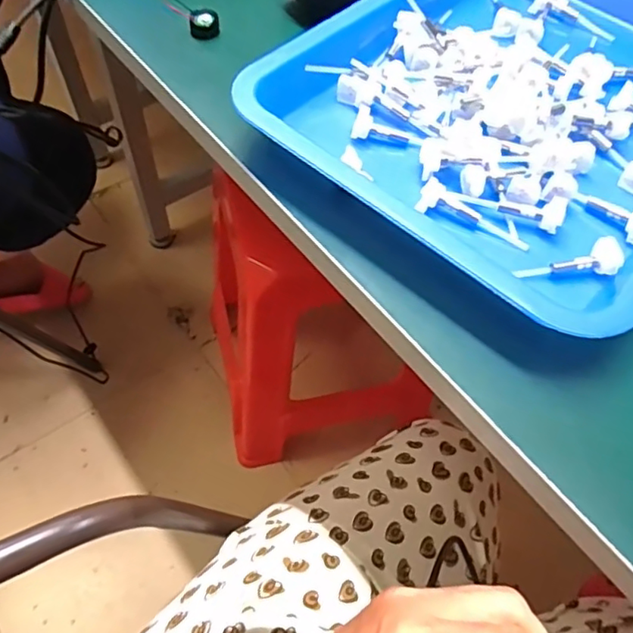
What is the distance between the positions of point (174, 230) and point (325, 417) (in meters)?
0.603

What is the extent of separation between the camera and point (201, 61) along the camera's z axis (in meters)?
0.424

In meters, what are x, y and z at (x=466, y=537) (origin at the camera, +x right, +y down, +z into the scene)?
(0.130, 0.192, 0.492)

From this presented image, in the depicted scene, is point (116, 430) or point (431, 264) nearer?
point (431, 264)

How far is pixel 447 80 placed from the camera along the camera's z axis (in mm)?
381

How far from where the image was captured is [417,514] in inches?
18.82

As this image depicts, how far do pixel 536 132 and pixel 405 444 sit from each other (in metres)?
0.305

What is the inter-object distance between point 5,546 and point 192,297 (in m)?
0.895

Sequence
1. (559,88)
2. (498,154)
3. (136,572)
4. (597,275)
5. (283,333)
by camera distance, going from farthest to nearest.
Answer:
(136,572) > (283,333) > (559,88) > (498,154) > (597,275)

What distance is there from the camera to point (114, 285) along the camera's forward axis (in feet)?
4.177

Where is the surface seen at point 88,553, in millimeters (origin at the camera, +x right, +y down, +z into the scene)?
(-369, 382, 903)

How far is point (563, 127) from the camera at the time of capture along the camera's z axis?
0.369 meters

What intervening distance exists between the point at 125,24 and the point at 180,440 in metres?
0.762

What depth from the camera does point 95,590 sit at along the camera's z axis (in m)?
0.895

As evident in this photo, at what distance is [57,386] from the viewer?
3.565 ft

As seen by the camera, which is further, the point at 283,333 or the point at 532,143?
the point at 283,333

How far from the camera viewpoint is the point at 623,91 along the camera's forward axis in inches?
15.44

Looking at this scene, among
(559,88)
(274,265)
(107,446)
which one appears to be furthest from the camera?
(107,446)

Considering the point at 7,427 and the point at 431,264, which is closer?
the point at 431,264

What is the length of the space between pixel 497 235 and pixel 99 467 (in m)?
0.914

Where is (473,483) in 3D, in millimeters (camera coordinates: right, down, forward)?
(146, 155, 531)

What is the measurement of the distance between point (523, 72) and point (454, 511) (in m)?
0.347

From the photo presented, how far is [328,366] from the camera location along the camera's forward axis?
1.140m
